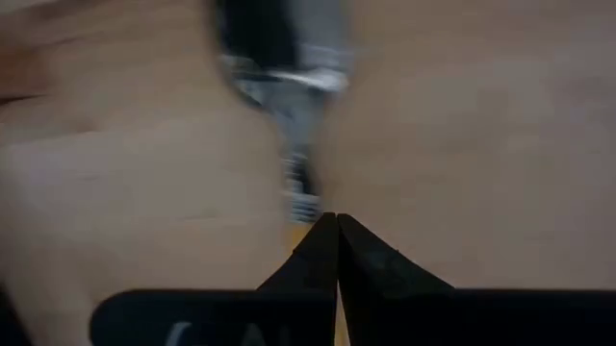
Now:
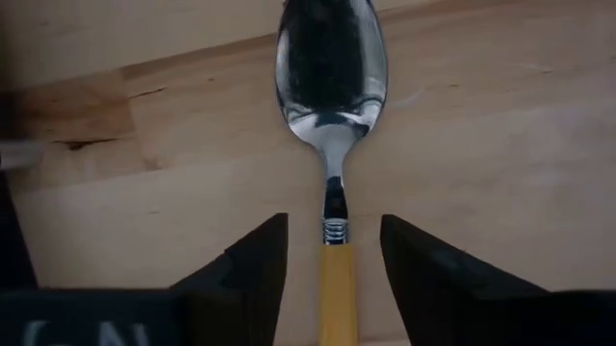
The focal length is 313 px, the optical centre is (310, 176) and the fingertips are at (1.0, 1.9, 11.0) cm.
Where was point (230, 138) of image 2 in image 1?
[167, 95]
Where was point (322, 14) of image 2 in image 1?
out of view
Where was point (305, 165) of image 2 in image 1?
[262, 129]
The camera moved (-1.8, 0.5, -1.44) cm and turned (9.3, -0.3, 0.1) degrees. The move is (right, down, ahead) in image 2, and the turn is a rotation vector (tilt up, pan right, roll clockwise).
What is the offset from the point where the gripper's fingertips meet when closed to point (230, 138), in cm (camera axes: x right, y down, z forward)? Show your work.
Same point in image 1: (167, 95)
Lens distortion: small
Without the rotation = (167, 95) rotated by (-9.3, 0.3, -0.1) degrees = (173, 148)
Disparity in x = 173 - 230 = -57 px
Pixels from centre = 173 - 310 = -137 px
Depth = (focal length * move right - pixels from centre * move ahead) / disparity = (313 * (-1.8) - (-137) * (-1.44)) / (-57) = (-563.4 - 197.28) / (-57) = -760.68 / (-57) = 13.3 cm
Right of the camera = (x - centre x) * depth / focal length = (230 - 310) * 13.3 / 313 = -3.4 cm
Down from the camera = (y - centre y) * depth / focal length = (138 - 176) * 13.3 / 313 = -1.6 cm
Offset = (right, down, depth) - fingertips = (-3.4, -1.6, 13.3) - (1.0, 1.9, 11.0) = (-4.4, -3.5, 2.3) cm
Between the fingers? no
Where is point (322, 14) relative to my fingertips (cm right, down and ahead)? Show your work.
Same point in image 1: out of view, so can't triangulate
Depth by eye ≈ 10.5 cm
Right of the camera = (x - centre x) * depth / focal length = (322 - 310) * 10.5 / 313 = 0.4 cm
Down from the camera = (y - centre y) * depth / focal length = (14 - 176) * 10.5 / 313 = -5.4 cm
Offset = (right, down, depth) - fingertips = (0.4, -5.4, 10.5) - (1.0, 1.9, 11.0) = (-0.6, -7.3, -0.5) cm
Between the fingers? no
